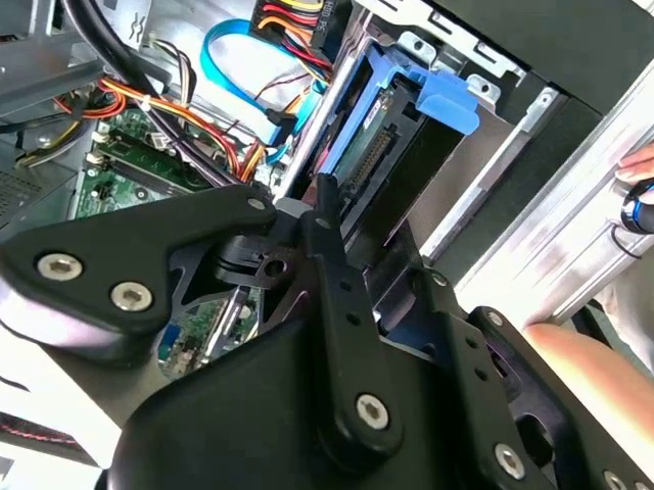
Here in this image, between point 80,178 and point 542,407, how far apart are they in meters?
0.396

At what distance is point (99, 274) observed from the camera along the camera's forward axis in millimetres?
68

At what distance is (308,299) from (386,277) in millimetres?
53

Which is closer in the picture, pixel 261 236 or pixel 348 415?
pixel 348 415

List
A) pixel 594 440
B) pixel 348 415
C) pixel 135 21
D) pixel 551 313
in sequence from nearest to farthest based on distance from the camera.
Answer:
pixel 348 415, pixel 594 440, pixel 135 21, pixel 551 313

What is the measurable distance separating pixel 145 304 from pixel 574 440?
9.2 centimetres

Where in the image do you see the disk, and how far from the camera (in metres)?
(384, 142), 0.134 metres

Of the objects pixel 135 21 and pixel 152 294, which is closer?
pixel 152 294

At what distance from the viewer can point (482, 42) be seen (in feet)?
0.517

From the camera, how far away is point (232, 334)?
443mm

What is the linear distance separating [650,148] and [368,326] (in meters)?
0.384

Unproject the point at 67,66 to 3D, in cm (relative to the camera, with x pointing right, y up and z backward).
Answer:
(-16.5, 11.2, -25.5)

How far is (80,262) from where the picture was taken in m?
0.069

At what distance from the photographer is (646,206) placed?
0.349 metres

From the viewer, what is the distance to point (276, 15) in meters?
0.166

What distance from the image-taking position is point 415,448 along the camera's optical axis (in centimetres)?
7.0

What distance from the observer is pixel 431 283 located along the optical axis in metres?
0.124

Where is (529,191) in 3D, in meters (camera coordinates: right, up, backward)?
(0.094, 0.024, -0.186)
